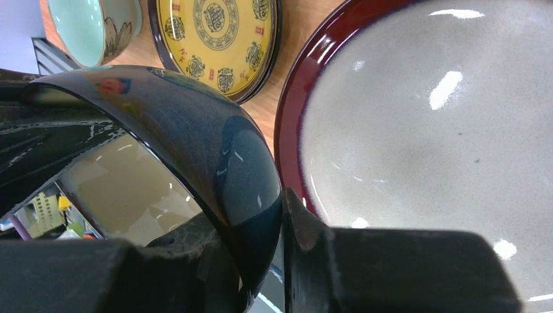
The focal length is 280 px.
**Question:** Is the small black yellow-patterned plate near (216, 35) left or right of the gripper, and by how much? Give it in centimeters. Return JSON. Count left as positive.
**Answer:** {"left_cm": 4.7}

**Question:** How much further along its pointing direction must the tool tip go to reach the level of the small black yellow-patterned plate? Give it in centimeters. Return JSON.
**Answer:** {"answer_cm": 16.5}

